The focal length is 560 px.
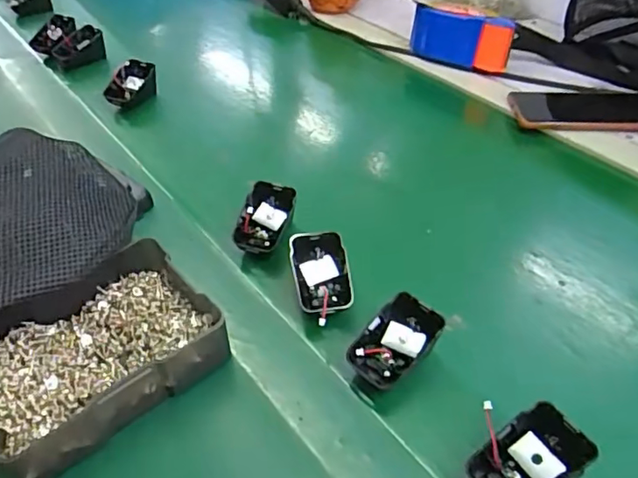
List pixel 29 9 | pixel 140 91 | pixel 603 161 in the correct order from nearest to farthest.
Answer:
pixel 603 161
pixel 140 91
pixel 29 9

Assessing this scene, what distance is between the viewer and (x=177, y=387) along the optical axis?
1.278 feet

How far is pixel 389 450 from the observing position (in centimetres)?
36.7

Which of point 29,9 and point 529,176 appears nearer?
point 529,176

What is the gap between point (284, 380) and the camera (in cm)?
41.1

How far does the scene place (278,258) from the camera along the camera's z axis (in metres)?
0.503

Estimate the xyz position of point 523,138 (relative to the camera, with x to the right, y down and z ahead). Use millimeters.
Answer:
(238, -117, 662)

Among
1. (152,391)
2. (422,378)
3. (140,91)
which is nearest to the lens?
(152,391)

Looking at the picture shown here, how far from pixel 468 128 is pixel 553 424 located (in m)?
0.443

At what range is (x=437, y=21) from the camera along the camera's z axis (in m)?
0.756

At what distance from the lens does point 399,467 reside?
36.2 cm

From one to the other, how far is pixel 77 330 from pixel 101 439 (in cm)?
9.5

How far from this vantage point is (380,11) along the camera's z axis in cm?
92.1

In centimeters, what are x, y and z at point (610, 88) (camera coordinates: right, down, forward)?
(34.9, -18.0, 68.5)

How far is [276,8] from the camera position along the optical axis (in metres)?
0.903

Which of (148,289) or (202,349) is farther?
(148,289)

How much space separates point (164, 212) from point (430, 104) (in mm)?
389

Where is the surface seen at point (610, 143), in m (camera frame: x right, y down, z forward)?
(0.315, -0.103, 0.620)

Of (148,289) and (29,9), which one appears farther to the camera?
(29,9)

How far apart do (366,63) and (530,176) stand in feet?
0.945

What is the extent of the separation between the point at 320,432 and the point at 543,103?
52.3 centimetres

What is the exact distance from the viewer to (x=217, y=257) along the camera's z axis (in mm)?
499

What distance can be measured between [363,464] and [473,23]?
1.914 feet
